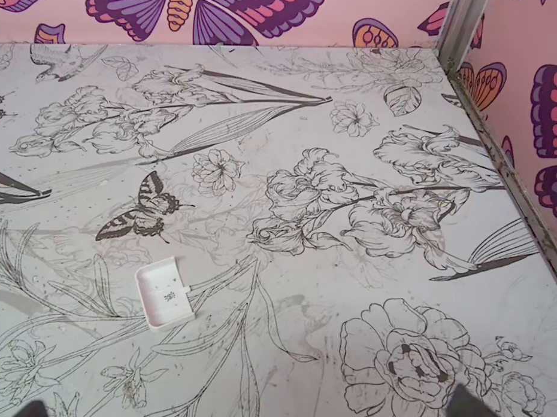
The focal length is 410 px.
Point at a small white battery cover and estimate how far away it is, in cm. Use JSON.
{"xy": [162, 289], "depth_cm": 33.3}
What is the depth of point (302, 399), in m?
0.282
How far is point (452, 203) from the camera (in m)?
0.399
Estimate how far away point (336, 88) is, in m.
0.523
